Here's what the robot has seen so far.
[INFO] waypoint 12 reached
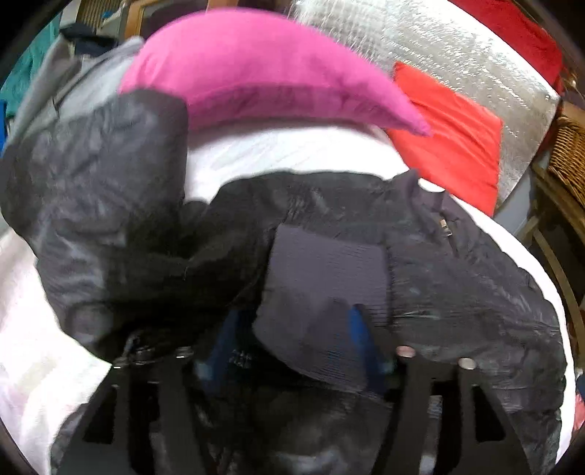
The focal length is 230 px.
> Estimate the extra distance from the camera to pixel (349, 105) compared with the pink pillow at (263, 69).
5.7 centimeters
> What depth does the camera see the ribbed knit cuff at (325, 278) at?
14.6 centimeters
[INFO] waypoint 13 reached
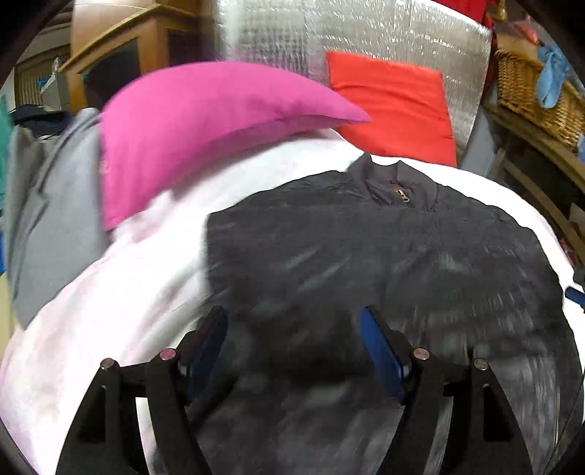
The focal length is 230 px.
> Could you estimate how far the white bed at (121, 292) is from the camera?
18.9 centimeters
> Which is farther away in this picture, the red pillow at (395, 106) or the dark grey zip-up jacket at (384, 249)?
the red pillow
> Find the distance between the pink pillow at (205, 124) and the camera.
24.0 centimeters
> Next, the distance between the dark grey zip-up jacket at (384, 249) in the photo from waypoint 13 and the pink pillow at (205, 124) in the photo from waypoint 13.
27.0 centimeters
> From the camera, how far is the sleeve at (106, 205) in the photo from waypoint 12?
8.7 centimeters
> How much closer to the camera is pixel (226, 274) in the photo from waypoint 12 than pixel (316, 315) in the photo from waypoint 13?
6.4 centimeters
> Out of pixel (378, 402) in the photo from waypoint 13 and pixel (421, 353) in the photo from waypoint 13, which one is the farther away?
pixel (378, 402) in the photo from waypoint 13
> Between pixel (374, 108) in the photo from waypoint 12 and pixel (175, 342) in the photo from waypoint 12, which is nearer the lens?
pixel (175, 342) in the photo from waypoint 12
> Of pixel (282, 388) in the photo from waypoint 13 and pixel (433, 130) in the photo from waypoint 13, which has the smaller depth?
pixel (282, 388) in the photo from waypoint 13
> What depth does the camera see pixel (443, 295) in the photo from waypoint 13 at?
19.8 centimeters
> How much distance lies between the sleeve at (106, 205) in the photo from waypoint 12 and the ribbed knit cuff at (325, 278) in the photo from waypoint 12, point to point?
14.0 centimeters
